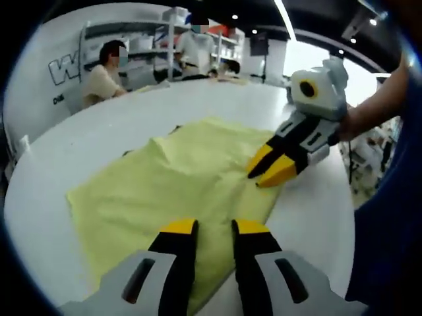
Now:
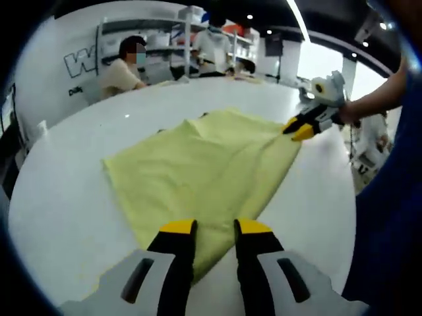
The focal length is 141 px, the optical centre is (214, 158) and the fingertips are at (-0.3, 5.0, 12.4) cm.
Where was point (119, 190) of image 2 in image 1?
[81, 228]
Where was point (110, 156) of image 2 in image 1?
[74, 187]
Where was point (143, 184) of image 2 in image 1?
[105, 219]
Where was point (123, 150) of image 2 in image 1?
[87, 180]
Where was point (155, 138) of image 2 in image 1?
[119, 163]
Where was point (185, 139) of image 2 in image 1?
[150, 162]
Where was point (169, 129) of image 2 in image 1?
[135, 150]
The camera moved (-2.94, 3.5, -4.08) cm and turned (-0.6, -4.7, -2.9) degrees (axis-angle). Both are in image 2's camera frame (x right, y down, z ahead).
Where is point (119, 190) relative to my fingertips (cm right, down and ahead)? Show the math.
In image 1: (81, 228)
Lens distortion: too large to triangulate
Estimated depth ≈ 14.6 cm
Right of the camera ≈ -12.0 cm
Down from the camera ≈ 4.0 cm
From the fingertips = (right, down, depth) - fingertips = (-12.0, 4.0, 14.6) - (-0.3, 5.0, 12.4) = (-11.7, -1.0, 2.2) cm
If I closed now, would that point be between the fingertips? no
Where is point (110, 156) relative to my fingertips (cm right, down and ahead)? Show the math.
In image 1: (74, 187)
Lens distortion: too large to triangulate
Estimated depth ≈ 20.4 cm
Right of the camera ≈ -18.8 cm
Down from the camera ≈ -0.5 cm
From the fingertips = (right, down, depth) - fingertips = (-18.8, -0.5, 20.4) - (-0.3, 5.0, 12.4) = (-18.5, -5.5, 8.0) cm
If I closed now, would that point be between the fingertips? no
